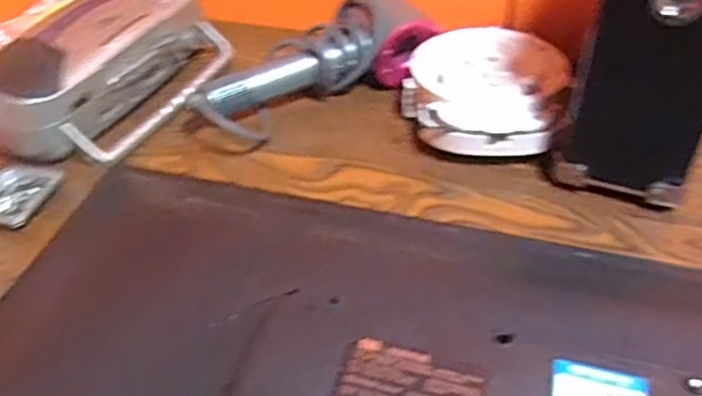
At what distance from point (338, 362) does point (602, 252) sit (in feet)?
0.82

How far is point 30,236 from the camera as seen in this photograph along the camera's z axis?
0.55m

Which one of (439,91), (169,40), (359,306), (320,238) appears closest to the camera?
(359,306)

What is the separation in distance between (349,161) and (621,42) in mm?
301

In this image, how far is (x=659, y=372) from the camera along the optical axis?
0.38 metres

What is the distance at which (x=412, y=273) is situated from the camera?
461 millimetres

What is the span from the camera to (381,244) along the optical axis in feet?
1.63

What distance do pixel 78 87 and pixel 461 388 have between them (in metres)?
0.42

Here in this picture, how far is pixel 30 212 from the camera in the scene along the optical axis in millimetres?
550

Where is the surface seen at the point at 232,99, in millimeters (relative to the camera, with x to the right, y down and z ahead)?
(-112, -92, 620)

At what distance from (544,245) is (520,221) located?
0.04 m

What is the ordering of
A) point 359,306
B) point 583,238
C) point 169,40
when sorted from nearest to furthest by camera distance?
point 359,306 < point 583,238 < point 169,40

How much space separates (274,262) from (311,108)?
258 millimetres

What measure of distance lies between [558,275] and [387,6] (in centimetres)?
33.6

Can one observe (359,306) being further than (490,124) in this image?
No

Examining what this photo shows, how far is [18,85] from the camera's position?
0.58m

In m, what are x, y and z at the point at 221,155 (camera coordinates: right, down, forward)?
(-0.123, -0.040, 0.625)

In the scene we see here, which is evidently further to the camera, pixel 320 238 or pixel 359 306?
pixel 320 238

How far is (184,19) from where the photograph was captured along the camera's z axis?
685mm

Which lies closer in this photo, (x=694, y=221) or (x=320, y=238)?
(x=320, y=238)

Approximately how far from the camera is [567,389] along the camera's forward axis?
370 mm

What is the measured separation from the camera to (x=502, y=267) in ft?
1.61

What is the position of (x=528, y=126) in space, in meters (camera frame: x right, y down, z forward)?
(0.150, -0.061, 0.585)
